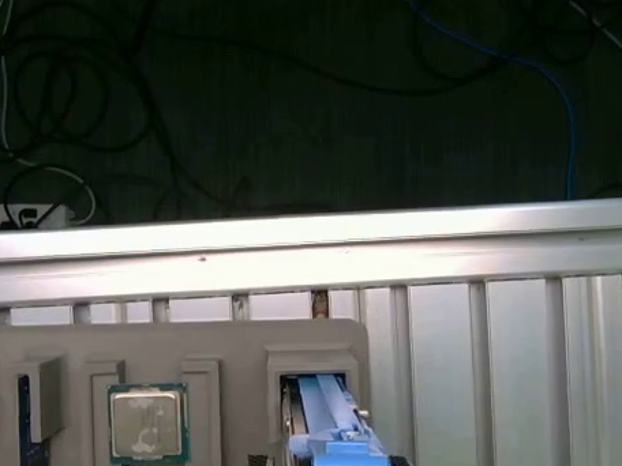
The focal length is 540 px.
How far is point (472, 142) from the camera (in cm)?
110.8
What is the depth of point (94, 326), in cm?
26.4
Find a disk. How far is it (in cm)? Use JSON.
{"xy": [328, 413], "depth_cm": 17.3}
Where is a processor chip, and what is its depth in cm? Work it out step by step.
Position in the image: (147, 421)
Edge pixels: (146, 385), (149, 464)
Size in the image = sqrt((149 - 146)^2 + (464 - 385)^2) = 79 px
True size: about 3.8 cm
Depth = focal length * true size / size in the image = 540 * 3.8 / 79 = 26.0 cm
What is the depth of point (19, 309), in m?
0.268
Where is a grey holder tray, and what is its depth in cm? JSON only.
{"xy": [42, 346], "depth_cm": 26.2}
